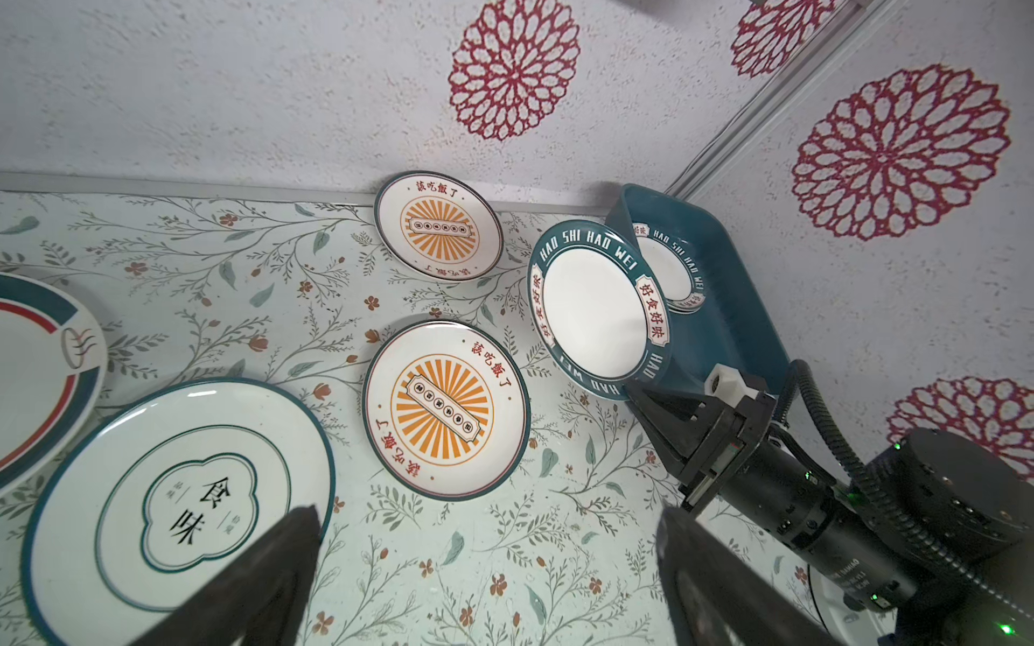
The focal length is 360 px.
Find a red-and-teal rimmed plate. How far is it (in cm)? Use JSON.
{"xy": [447, 411], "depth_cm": 38.1}
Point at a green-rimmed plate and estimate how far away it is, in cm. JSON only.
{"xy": [177, 483], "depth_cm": 27.5}
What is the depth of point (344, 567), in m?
0.29
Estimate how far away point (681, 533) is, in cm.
8.3
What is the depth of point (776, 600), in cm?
6.1
